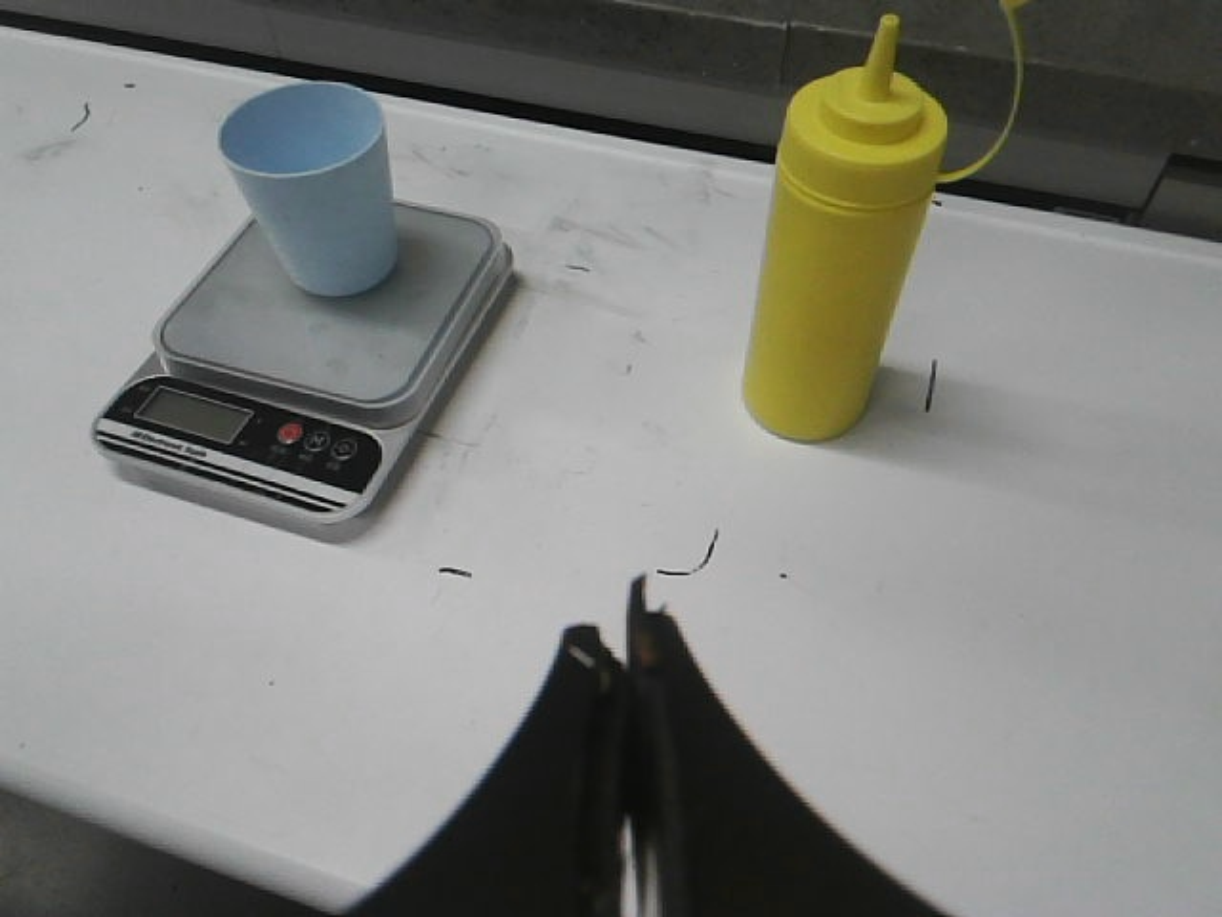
If a vertical crop line were drawn between the cup and the bottle at pixel (x=863, y=142), which side, left or right, should you keep to retain the cup?
A) right
B) left
-> B
Where should a text box go to avoid covering the cup, left or right?
A) right
B) left
-> A
